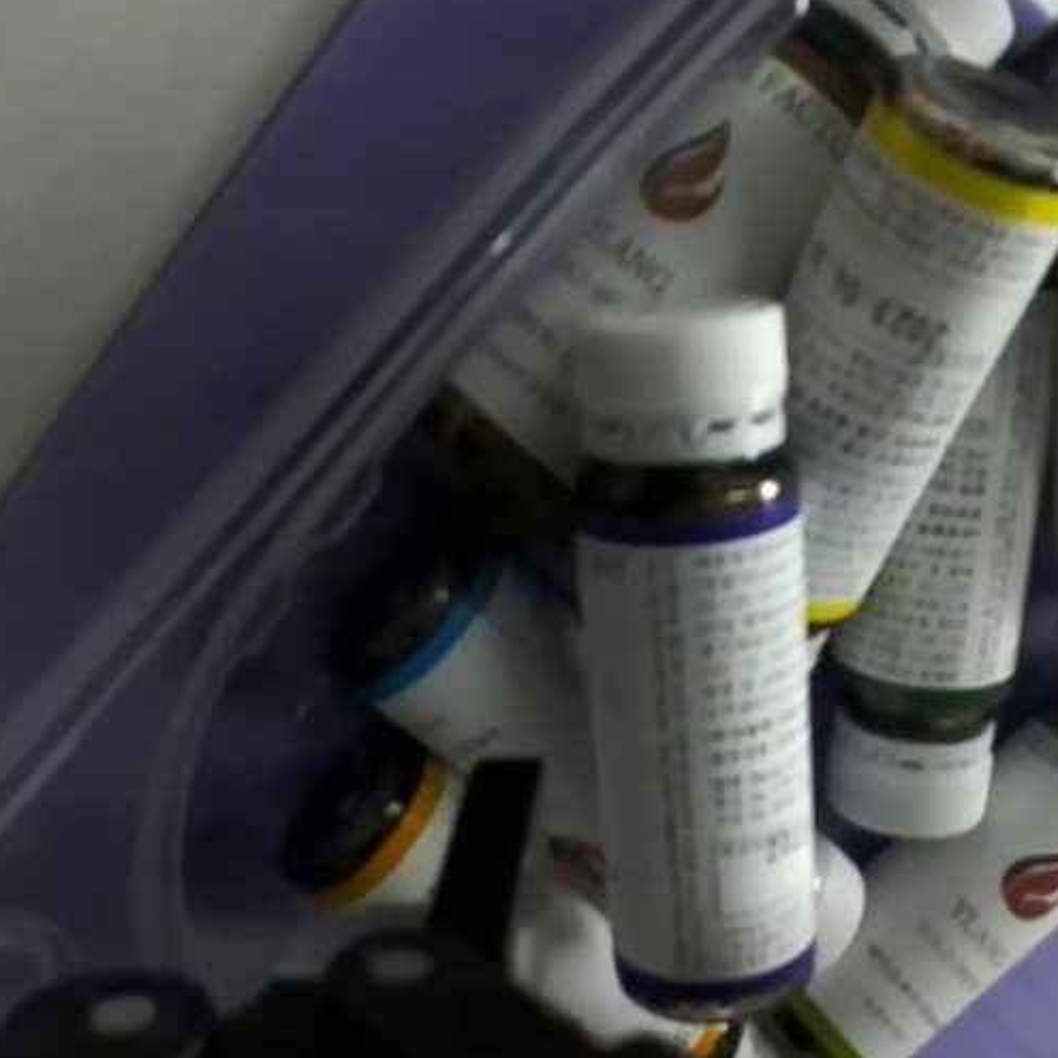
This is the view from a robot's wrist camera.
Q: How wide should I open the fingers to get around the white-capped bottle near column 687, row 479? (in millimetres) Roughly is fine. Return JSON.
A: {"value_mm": 22}
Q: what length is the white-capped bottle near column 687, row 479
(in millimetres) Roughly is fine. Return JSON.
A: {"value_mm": 76}
